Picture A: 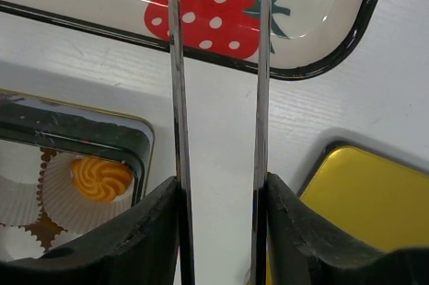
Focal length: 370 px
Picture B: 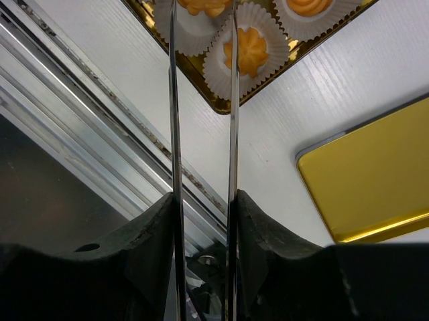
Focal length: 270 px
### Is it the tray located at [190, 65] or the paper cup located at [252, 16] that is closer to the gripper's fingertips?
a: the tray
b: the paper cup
a: the tray

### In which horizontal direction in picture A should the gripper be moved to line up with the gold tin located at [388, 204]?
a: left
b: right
b: right

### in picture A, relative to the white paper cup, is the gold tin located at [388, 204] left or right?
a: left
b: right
b: right

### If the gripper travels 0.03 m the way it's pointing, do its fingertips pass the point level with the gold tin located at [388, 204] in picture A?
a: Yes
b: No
b: No

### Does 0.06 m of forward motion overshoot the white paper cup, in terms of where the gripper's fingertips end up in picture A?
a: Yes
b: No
a: Yes

